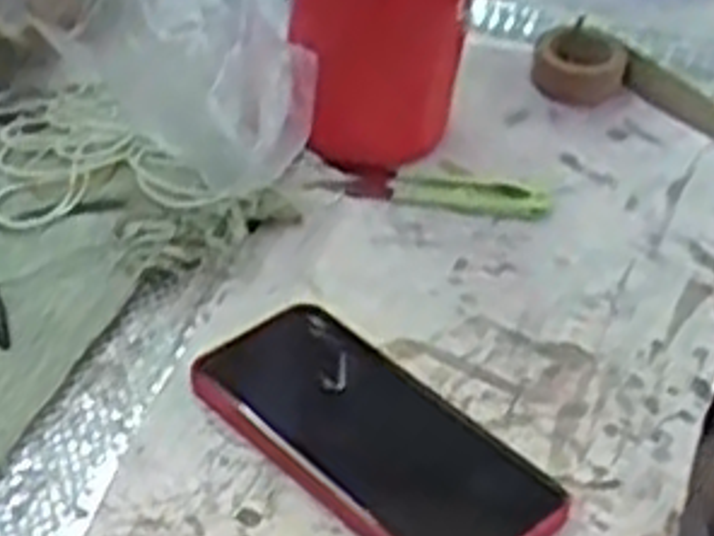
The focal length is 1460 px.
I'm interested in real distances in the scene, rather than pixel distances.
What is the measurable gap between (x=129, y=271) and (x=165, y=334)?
3.8cm

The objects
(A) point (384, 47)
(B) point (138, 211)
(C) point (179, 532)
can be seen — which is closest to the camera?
(C) point (179, 532)

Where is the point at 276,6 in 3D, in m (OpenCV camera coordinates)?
(-0.045, -0.145, 0.813)

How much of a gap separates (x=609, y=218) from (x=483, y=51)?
0.188 meters

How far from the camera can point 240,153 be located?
0.715m

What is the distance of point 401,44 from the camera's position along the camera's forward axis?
0.791 metres

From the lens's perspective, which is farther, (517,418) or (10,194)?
(10,194)

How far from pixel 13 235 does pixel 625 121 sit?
0.362 meters

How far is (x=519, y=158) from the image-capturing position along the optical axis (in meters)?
0.841

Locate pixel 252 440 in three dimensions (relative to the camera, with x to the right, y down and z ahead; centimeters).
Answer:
(-4.5, 7.4, 62.5)

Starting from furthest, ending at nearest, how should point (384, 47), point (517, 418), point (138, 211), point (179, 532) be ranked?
point (384, 47)
point (138, 211)
point (517, 418)
point (179, 532)

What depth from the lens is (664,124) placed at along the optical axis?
2.780ft

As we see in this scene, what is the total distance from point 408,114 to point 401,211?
0.234 feet

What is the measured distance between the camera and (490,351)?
69.0 centimetres

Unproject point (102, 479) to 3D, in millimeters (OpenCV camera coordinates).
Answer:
(-106, 88, 605)

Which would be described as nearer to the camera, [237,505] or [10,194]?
[237,505]

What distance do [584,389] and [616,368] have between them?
0.023 meters

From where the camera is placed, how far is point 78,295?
672 mm

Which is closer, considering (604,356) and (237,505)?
(237,505)

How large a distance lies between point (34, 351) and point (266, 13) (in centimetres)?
26.4

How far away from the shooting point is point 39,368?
639 mm

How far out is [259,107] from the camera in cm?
72.3

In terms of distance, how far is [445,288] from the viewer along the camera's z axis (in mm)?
718
